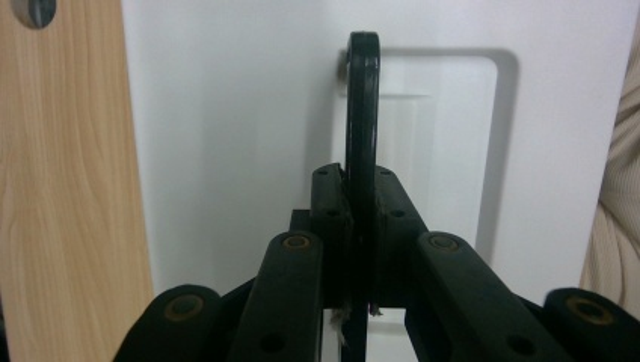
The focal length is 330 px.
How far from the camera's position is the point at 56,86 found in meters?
0.32

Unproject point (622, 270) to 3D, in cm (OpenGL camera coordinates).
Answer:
(29.9, -8.8, -32.2)

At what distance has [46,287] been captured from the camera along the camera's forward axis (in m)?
0.36

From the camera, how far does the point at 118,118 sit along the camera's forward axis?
31.8cm

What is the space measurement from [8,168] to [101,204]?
0.11 metres

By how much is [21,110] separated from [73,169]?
0.08m

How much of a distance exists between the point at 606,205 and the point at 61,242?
56.3cm

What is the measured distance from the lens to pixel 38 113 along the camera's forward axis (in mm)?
329

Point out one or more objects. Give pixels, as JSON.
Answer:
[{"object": "lid", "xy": [227, 136]}]

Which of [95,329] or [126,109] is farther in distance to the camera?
[95,329]

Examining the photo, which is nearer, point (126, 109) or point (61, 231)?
point (126, 109)

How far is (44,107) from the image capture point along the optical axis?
0.33m

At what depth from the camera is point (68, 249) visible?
0.35 metres

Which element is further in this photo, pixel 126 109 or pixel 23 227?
pixel 23 227

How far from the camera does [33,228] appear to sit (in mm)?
351

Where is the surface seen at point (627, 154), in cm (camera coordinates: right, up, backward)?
(28.7, 2.5, -30.4)

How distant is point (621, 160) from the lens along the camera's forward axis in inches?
12.04

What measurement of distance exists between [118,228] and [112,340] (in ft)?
0.43
